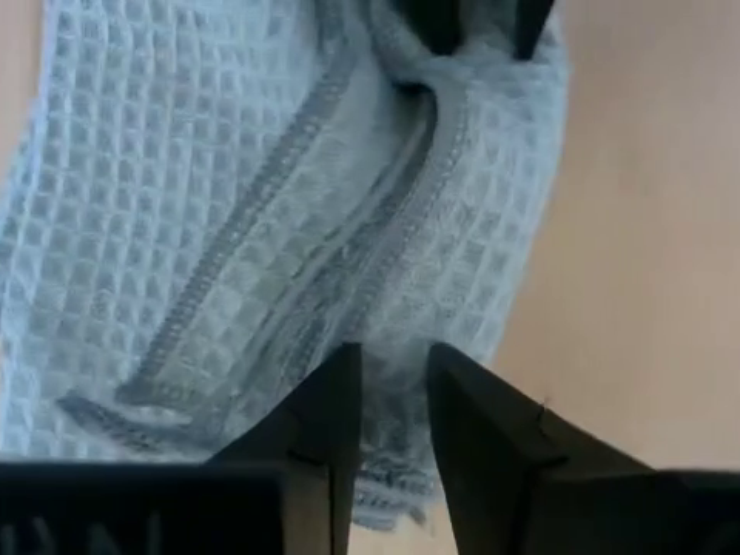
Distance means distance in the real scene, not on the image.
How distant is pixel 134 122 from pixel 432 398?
10.7cm

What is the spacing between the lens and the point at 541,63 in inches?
5.09

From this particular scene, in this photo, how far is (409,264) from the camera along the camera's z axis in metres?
0.111

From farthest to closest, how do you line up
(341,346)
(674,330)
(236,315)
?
(674,330)
(236,315)
(341,346)

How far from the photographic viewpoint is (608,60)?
0.153 m

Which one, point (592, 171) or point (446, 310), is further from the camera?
point (592, 171)

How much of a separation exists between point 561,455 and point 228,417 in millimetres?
85

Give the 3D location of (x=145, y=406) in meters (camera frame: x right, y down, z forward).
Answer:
(-0.056, 0.032, 0.122)

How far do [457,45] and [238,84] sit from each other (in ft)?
0.195

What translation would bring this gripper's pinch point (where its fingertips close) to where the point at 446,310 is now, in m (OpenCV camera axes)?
(0.011, -0.013, 0.005)

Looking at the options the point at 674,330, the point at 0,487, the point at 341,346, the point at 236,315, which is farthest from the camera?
the point at 674,330

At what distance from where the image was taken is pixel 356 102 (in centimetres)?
12.7

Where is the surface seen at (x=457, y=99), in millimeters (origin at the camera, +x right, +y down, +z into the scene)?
(20, -42, 119)

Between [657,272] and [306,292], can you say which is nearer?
[306,292]

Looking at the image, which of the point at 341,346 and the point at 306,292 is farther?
the point at 306,292

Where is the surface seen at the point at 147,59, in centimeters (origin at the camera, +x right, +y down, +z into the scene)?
(-6.1, -6.0, 13.4)

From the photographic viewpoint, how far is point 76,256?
0.129 m

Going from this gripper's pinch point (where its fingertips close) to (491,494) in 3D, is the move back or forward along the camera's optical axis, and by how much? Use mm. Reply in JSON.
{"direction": "back", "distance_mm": 40}

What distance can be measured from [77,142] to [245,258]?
0.058 m

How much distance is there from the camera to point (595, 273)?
147mm

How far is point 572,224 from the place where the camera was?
0.148 meters

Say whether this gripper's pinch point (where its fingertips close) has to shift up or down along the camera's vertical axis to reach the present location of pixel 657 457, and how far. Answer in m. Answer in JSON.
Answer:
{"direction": "down", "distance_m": 0.031}

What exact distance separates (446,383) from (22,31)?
171 mm

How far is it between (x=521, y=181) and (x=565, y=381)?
6.1cm

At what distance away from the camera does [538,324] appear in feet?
0.479

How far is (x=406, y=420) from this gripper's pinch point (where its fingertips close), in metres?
0.012

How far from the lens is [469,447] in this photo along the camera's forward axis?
0.077 m
